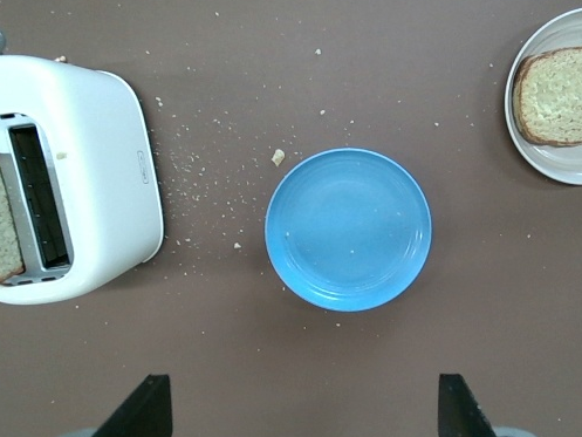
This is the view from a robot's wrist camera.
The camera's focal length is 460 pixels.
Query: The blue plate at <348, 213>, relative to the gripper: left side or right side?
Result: right
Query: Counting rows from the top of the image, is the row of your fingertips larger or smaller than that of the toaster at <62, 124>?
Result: Larger
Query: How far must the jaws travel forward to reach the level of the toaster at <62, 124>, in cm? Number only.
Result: 23.3
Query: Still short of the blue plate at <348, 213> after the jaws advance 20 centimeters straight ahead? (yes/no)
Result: Yes
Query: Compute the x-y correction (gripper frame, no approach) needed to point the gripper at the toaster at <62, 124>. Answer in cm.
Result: left 22.4; up 11.7
